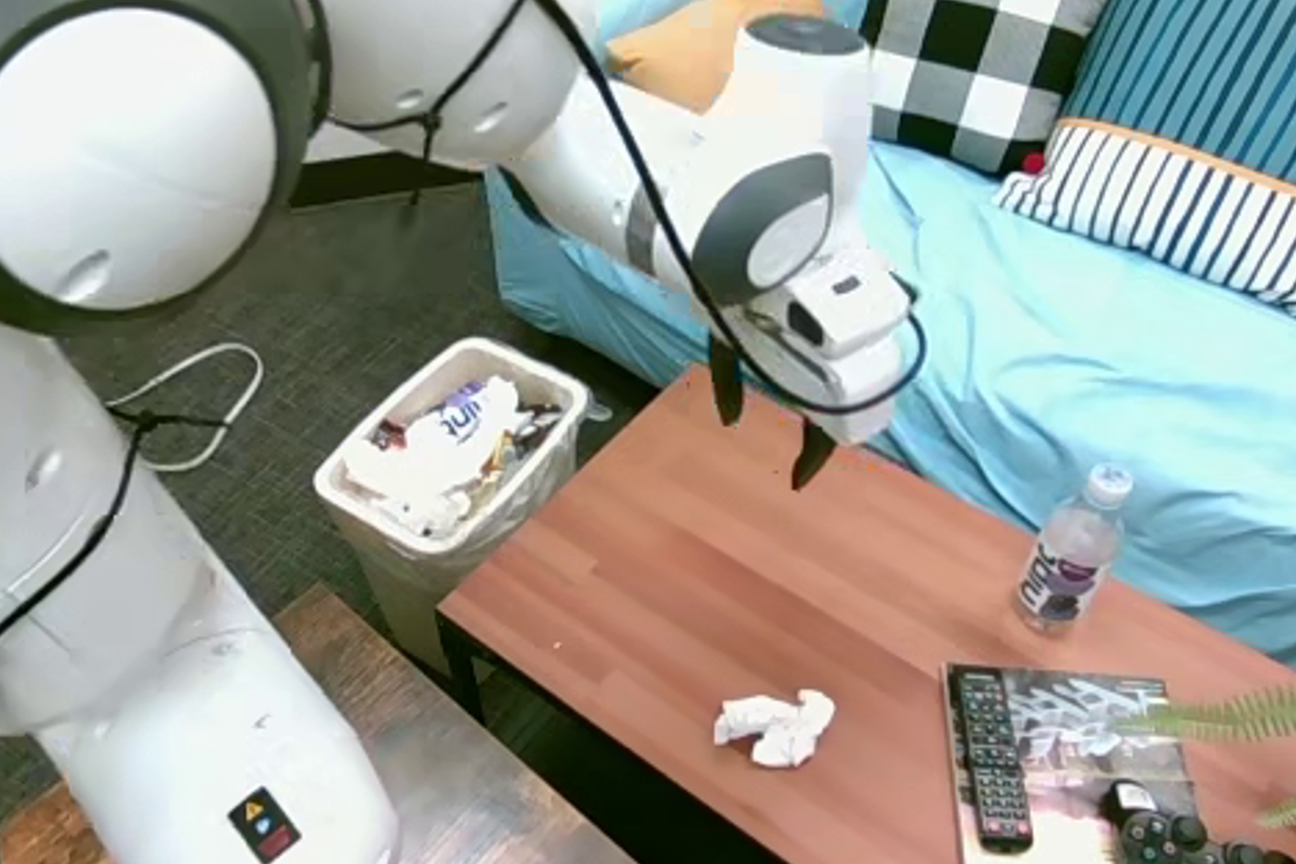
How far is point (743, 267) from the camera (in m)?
0.574
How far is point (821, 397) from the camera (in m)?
0.715
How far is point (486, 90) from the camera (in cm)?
37.4
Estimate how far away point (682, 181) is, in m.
0.567
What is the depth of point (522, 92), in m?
0.384
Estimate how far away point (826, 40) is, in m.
0.583
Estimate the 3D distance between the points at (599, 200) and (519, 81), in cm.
22.2
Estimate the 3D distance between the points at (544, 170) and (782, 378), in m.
0.237
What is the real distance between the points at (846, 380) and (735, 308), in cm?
12.3
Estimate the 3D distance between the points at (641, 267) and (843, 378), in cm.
15.5
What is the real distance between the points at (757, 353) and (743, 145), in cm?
22.1
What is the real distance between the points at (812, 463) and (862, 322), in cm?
16.1
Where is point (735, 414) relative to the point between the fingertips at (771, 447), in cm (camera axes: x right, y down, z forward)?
-2.6, -2.6, 1.8
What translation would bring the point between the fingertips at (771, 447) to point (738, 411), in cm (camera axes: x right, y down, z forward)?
-2.4, -2.9, 1.8
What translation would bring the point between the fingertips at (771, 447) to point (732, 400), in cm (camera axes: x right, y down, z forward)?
-3.0, -3.7, 0.5
